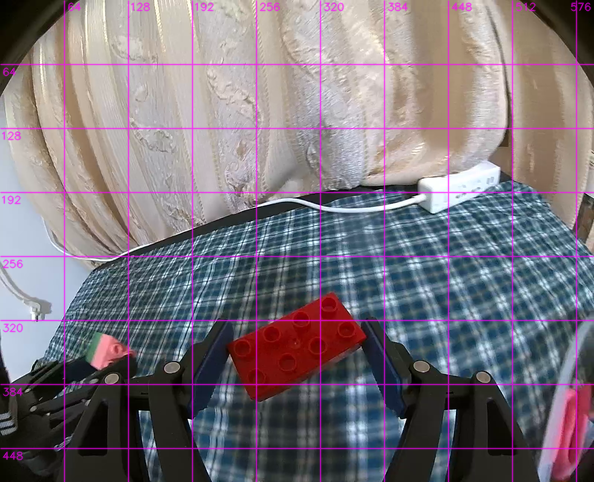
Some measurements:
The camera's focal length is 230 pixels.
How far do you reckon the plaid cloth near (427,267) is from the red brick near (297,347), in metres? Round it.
Measured in 3D, the distance from the plaid cloth near (427,267) to the red brick near (297,347) is 0.18 m.
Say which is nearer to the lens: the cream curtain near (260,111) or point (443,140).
Out of the cream curtain near (260,111) and point (443,140), closest to the camera is point (443,140).
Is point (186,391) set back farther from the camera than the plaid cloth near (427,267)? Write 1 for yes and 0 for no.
0
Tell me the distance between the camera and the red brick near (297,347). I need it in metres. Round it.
The image puts the red brick near (297,347) at a depth of 0.10 m.
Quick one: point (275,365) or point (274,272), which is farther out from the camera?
Between point (274,272) and point (275,365), the more distant from the lens is point (274,272).
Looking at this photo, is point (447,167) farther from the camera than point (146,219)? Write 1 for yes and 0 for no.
0
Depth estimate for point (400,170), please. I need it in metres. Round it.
From the viewpoint of this photo, point (400,170) is 0.31 m away.
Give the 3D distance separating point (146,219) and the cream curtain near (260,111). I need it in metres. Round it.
The straight-line distance between point (146,219) and the cream curtain near (260,111) is 0.35 m.
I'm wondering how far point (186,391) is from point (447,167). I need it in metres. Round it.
The actual distance between point (447,167) and point (186,391) is close to 0.34 m.
